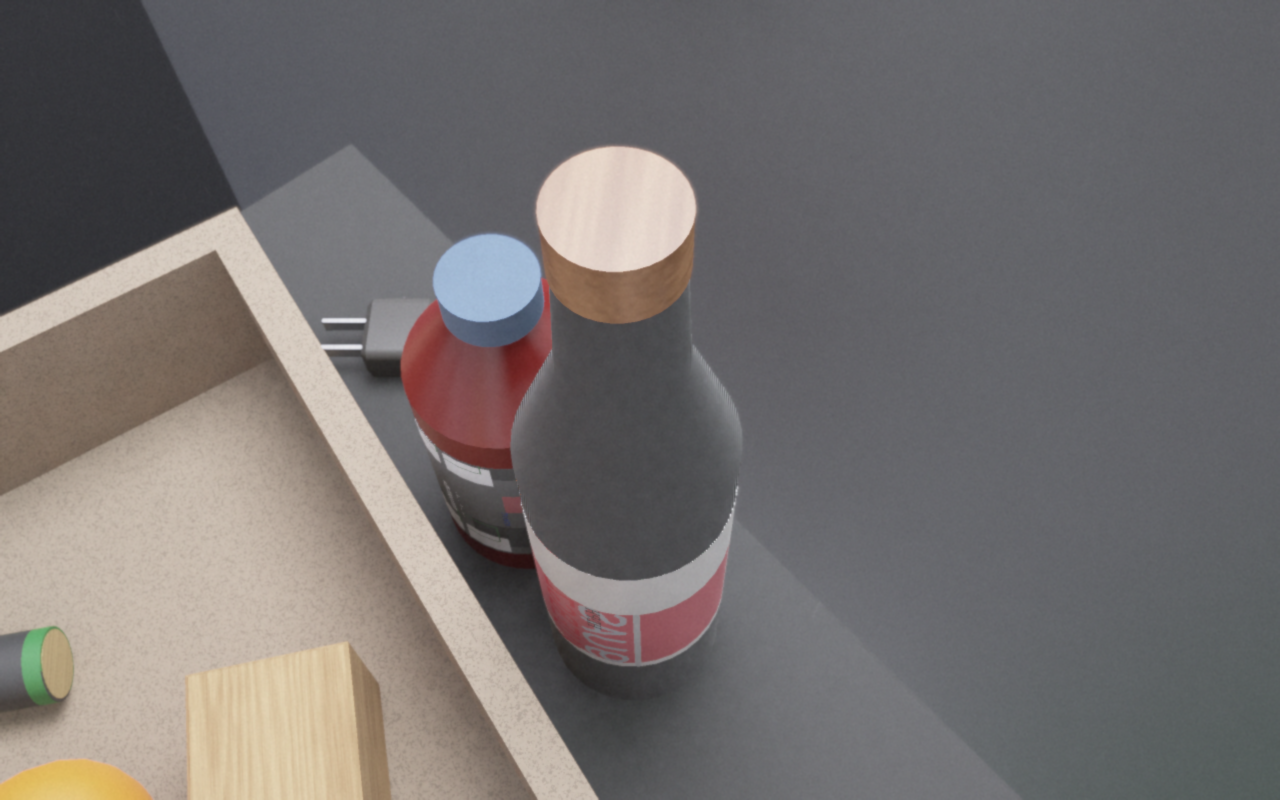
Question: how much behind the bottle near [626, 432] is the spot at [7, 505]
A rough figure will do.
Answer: 181 mm

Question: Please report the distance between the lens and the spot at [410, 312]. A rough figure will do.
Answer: 463 mm

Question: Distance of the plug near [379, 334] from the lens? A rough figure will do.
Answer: 458 mm

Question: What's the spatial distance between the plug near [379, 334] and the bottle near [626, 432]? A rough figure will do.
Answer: 225 mm

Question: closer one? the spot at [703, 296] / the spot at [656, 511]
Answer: The spot at [656, 511]

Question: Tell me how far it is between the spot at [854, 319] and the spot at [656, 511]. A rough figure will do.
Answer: 1139 mm

